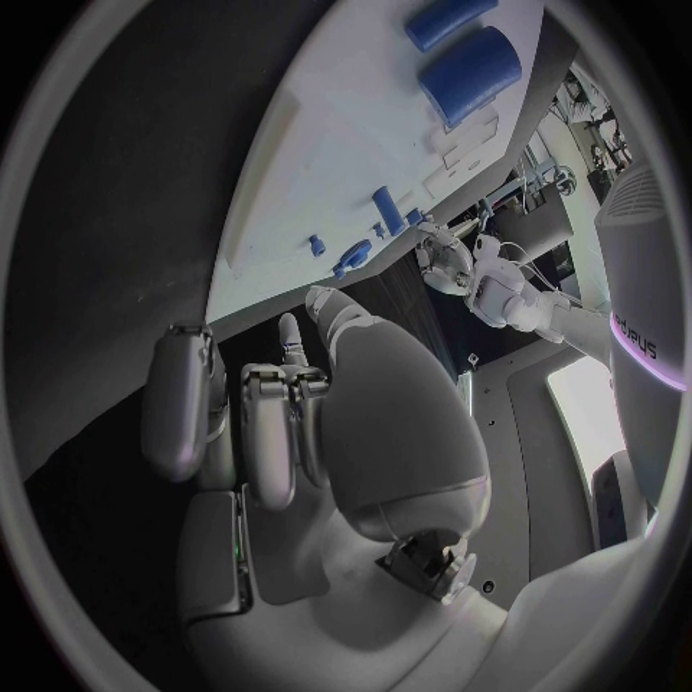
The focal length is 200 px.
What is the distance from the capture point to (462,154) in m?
0.14

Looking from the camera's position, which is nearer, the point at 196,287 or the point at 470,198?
the point at 196,287

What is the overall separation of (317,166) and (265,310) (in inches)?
10.53

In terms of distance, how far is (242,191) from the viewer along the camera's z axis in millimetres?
87

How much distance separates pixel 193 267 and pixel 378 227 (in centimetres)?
23.7

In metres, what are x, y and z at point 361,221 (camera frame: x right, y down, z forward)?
(0.023, -0.114, 0.205)

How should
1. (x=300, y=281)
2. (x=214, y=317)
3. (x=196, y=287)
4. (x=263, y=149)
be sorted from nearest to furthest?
(x=263, y=149)
(x=196, y=287)
(x=214, y=317)
(x=300, y=281)

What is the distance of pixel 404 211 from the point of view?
0.844 ft

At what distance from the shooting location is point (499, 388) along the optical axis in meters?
2.66

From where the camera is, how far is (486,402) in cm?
268.6

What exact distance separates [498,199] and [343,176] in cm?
157.5

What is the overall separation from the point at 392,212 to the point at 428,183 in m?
0.12

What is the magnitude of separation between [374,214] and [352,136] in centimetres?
12.6

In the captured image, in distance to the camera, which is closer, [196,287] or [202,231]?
[202,231]

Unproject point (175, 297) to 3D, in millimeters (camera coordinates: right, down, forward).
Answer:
(-141, -33, 128)

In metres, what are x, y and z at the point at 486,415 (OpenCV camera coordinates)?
(2.337, 0.908, 2.517)

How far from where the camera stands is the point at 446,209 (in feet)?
1.40

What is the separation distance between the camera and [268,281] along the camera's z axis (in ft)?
0.72

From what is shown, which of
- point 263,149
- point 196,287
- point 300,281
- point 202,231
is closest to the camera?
point 263,149

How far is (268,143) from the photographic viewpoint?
0.07 m

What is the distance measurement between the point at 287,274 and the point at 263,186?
158 millimetres

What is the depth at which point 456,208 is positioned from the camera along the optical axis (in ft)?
1.52
